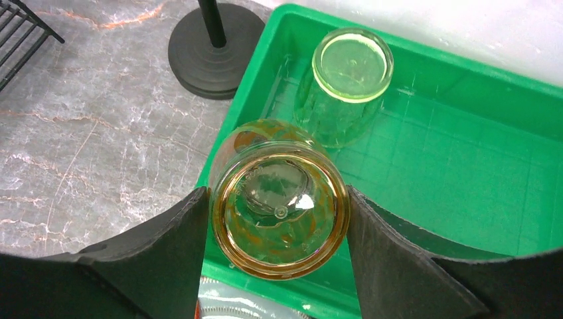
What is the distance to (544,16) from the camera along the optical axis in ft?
0.725

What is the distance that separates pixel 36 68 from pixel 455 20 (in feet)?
1.421

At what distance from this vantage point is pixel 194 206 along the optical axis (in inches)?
4.46

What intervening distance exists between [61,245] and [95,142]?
0.104m

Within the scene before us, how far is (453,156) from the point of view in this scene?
0.296 meters

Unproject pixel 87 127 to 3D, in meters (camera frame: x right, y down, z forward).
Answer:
(-0.202, -0.033, 0.298)

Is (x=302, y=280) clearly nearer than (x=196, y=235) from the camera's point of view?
No

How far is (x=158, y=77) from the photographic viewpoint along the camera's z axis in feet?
1.032

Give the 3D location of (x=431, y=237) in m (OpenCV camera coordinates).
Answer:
(0.044, 0.023, 0.083)

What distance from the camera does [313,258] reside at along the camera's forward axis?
0.132 m

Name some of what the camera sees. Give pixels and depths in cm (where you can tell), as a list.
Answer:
- green glass [352, 66]
- amber glass [279, 222]
- green tray [465, 173]: 29.2 cm

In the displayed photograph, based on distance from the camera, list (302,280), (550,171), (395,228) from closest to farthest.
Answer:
(395,228) < (302,280) < (550,171)

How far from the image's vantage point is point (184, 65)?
30.1cm

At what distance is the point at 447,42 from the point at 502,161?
0.136 m

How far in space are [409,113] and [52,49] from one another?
1.322ft

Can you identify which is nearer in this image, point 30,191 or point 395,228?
point 395,228

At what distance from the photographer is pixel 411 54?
0.261 metres

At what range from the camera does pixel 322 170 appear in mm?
132
